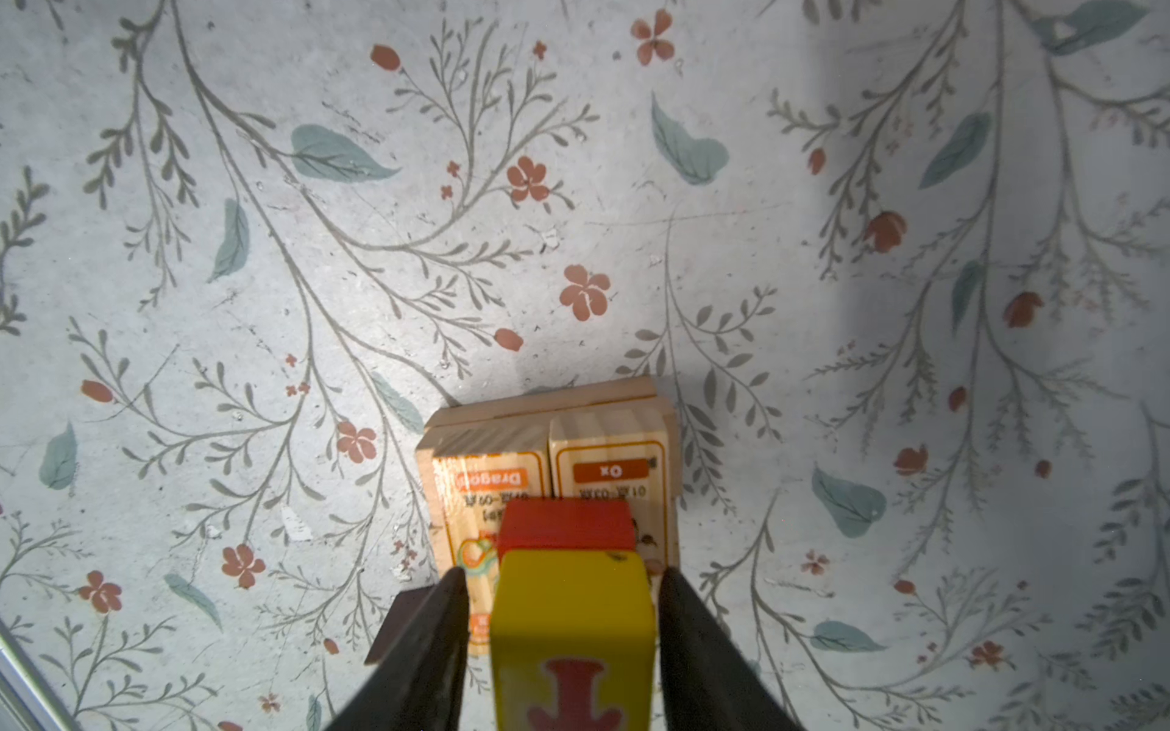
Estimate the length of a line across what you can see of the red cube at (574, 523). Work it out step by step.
Actual size ≈ 3.0 cm
Opposite edges: (500, 529), (632, 520)
Size in pixels = √((632 − 500)² + (529 − 520)²) = 132 px
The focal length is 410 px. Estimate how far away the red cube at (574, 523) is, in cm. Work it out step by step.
Distance = focal length × actual size ÷ size in pixels = 410 × 3.0 ÷ 132 = 9.3 cm
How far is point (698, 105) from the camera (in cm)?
11.8
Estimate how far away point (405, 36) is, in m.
0.115
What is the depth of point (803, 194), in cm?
12.3
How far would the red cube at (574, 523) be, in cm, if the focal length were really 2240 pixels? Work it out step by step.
Distance = focal length × actual size ÷ size in pixels = 2240 × 3.0 ÷ 132 = 50.9 cm
